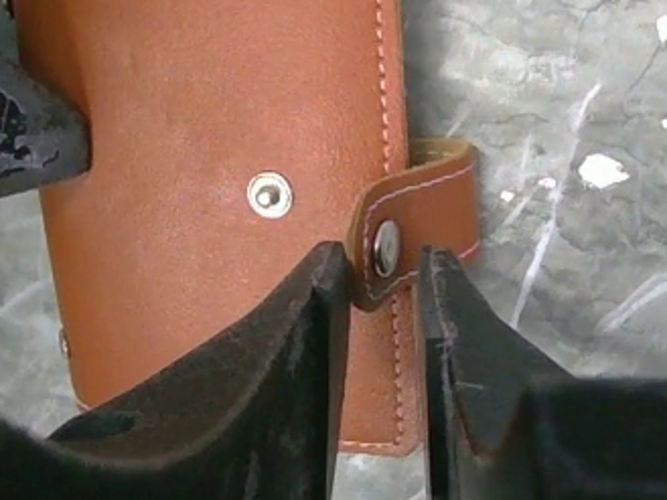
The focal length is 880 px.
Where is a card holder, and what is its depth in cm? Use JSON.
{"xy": [207, 11], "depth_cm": 15.5}
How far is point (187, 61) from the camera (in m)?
0.16
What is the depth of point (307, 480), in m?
0.10
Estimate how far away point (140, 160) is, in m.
0.17
